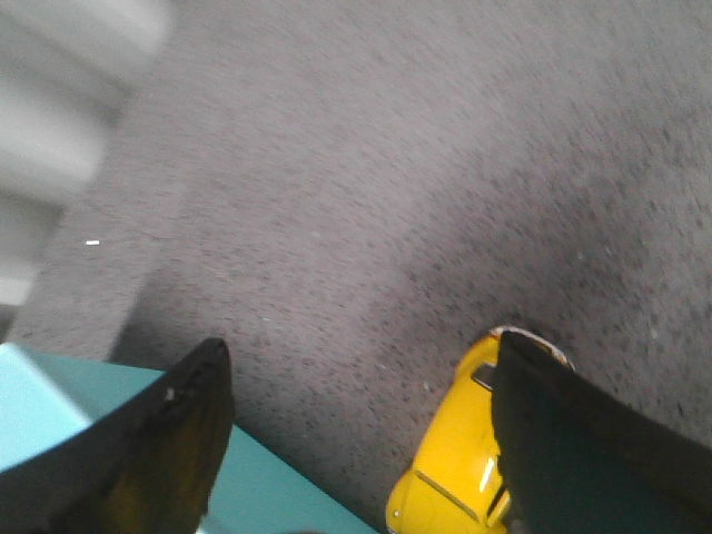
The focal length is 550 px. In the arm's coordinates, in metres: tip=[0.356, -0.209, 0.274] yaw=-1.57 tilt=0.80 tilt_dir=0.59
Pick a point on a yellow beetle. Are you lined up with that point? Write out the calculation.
Yellow beetle: pixel (451, 490)
Spot straight below the gripper: (514, 406)
Error right in the picture ≈ -0.016 m
Error up in the picture ≈ -0.031 m
Picture right, in the arm's axes = (cos(yaw), sin(yaw)) = (cos(-1.57), sin(-1.57)) = (0.001, -1.000)
Picture up, in the arm's axes = (-sin(yaw), cos(yaw)) = (1.000, 0.001)
Move = error right × picture right + error up × picture up = -0.016 × (0.001, -1.000) + (-0.031) × (1.000, 0.001) = (-0.031, 0.016) m
New position = tip + move = (0.356, -0.209) + (-0.031, 0.016) = (0.325, -0.193) m
Distance to move = √((-0.031)² + 0.016²) = 0.035 m
Lined up (within 0.02 m)? 0.035 ≥ 0.02, so no
